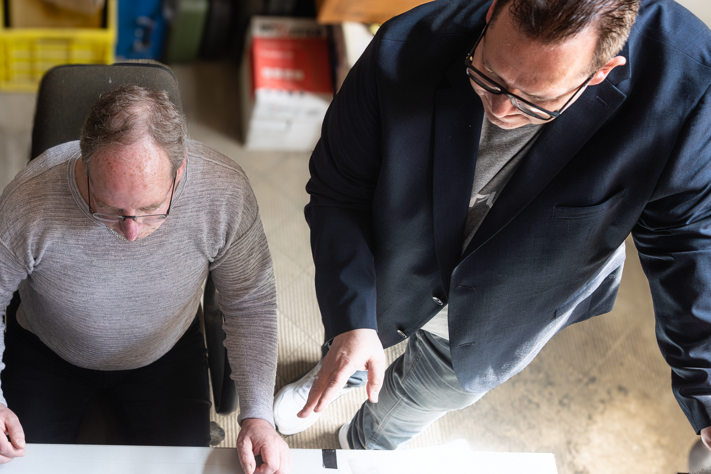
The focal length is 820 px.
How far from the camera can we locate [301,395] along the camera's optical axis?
7.07 feet

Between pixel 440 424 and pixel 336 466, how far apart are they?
1.04m

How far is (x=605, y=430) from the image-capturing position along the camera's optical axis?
2.58 m

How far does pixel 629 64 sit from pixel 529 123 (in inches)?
6.7

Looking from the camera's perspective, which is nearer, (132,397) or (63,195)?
(63,195)

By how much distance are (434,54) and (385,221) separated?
302mm

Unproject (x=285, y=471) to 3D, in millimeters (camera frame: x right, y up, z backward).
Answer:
(-125, -417, -1432)

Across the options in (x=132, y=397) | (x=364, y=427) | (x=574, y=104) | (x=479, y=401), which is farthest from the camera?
(x=479, y=401)

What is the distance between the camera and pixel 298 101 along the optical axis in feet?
9.22

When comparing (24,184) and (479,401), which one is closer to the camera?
(24,184)

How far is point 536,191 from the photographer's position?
4.51ft

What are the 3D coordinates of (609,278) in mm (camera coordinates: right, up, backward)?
(507, -84, -1668)

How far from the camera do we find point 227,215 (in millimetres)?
1513

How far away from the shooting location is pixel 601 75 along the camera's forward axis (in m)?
1.23

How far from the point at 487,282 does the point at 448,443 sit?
28.0 inches

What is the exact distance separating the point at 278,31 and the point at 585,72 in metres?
1.96

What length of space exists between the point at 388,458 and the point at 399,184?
52 centimetres

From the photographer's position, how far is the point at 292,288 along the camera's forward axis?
2667 mm

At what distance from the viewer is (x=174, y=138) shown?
1.37 metres

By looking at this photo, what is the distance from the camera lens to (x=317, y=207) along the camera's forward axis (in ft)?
4.95

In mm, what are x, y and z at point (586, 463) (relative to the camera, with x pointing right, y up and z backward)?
(702, -689, -2496)

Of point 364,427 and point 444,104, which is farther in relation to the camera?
point 364,427

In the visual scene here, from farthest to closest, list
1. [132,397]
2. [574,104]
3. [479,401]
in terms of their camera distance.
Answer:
1. [479,401]
2. [132,397]
3. [574,104]
